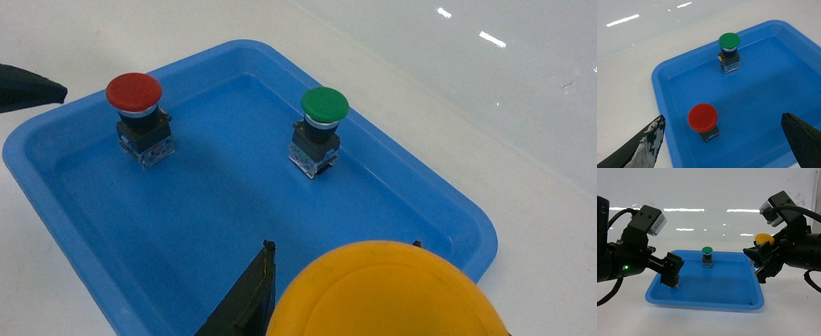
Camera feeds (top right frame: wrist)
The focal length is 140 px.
Distance from the fingertips to the red button located at column 702, row 118: 83 millimetres.
The lateral shift required before the jaws line up with the shallow blue tray located at column 659, row 81 is 113 millimetres to the left.
The depth of the shallow blue tray located at column 659, row 81 is 277 millimetres.
